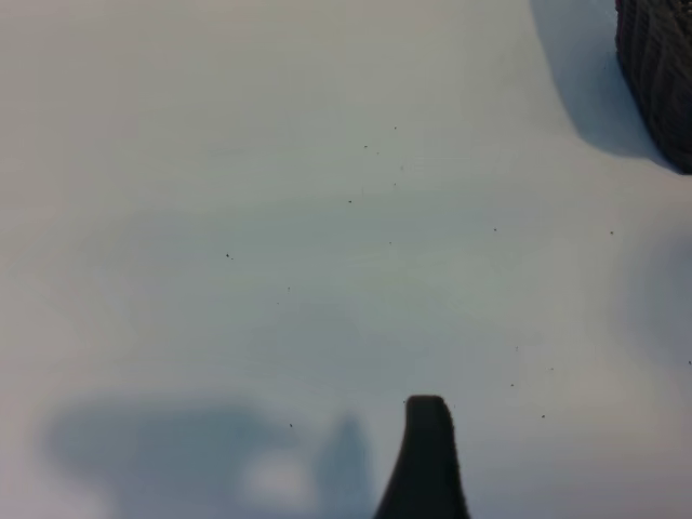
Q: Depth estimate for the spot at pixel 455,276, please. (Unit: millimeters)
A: Approx. 363 millimetres
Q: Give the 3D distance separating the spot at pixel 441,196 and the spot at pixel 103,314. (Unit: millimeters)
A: Approx. 234 millimetres
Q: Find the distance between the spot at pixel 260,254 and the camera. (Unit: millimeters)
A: Approx. 367 millimetres
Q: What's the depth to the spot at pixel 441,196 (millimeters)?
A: Approx. 395 millimetres
